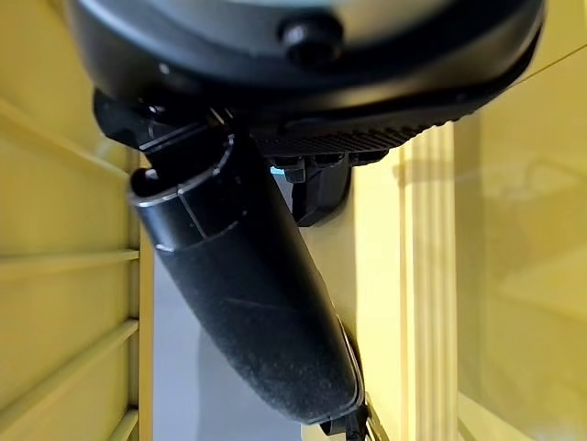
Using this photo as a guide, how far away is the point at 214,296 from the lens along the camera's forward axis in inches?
2.60

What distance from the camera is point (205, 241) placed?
0.200 feet

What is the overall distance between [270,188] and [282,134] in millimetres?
14

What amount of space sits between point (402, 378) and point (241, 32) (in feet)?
0.995

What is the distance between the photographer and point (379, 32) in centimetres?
4.5

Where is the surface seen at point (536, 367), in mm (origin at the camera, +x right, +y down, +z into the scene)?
(420, 241, 477)

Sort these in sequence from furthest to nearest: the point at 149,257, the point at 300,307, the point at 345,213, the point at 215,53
the point at 149,257
the point at 345,213
the point at 300,307
the point at 215,53

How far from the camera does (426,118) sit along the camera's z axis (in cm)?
6.5

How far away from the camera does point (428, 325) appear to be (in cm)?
25.5

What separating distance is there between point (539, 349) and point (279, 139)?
0.629 m

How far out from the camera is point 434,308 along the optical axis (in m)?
0.256

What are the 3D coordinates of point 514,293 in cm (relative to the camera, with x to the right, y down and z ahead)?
(41.1, 12.1, 51.8)

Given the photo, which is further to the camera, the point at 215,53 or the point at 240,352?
the point at 240,352

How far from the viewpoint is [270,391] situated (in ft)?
0.256

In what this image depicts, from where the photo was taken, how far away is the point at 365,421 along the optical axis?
329 mm

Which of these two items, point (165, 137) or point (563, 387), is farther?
point (563, 387)

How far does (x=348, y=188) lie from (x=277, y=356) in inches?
13.25

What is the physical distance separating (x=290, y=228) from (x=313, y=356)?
0.036 metres

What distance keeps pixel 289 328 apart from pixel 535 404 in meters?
0.647

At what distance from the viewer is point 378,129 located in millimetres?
71

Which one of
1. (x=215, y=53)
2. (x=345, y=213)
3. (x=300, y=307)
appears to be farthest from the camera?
(x=345, y=213)

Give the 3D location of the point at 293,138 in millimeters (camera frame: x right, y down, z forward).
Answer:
(0, -23, 71)

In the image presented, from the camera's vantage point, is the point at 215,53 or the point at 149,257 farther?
the point at 149,257
